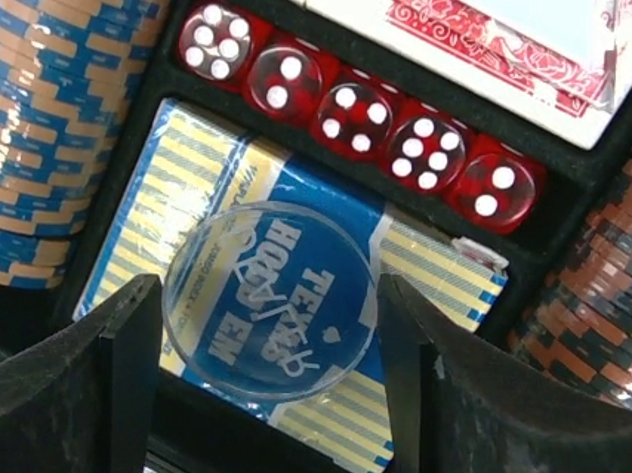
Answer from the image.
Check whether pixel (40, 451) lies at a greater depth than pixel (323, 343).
No.
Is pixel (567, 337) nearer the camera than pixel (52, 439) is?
No.
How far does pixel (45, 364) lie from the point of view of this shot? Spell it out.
Nine centimetres.
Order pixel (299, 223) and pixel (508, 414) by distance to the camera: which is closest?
Pixel (508, 414).
